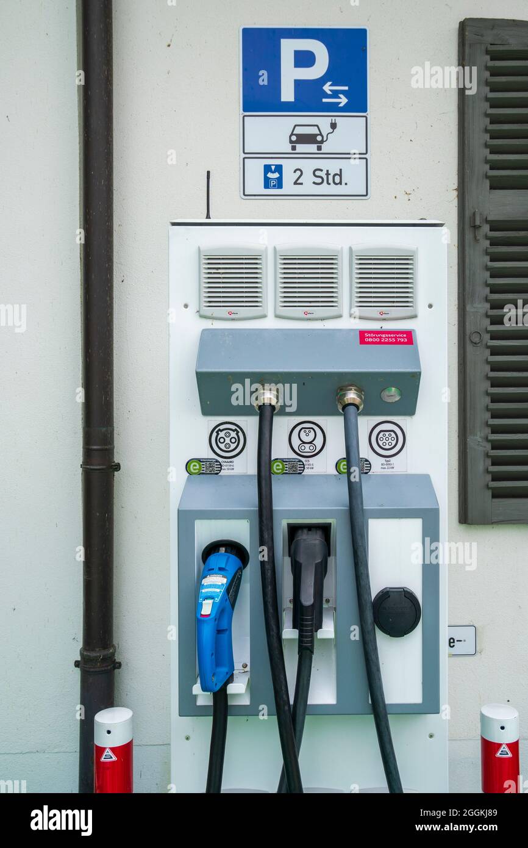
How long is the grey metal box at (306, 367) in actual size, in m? 0.62 m
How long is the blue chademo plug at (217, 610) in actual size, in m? 0.39 m
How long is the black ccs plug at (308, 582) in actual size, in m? 0.32 m
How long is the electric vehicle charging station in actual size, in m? 1.61 m
